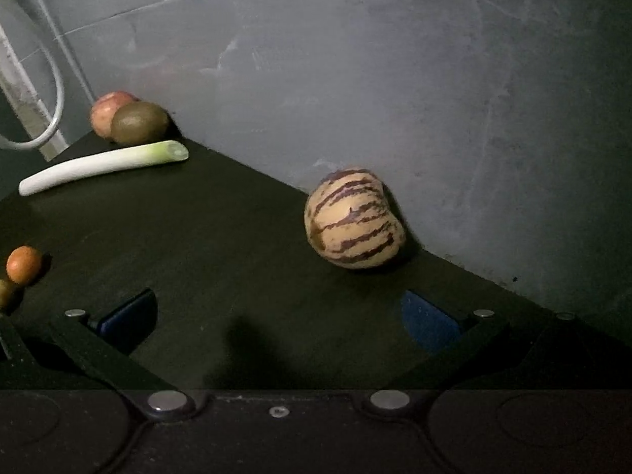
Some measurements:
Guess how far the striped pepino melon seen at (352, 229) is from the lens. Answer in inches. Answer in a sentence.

The distance from the camera to the striped pepino melon seen at (352, 229) is 6.7 inches.

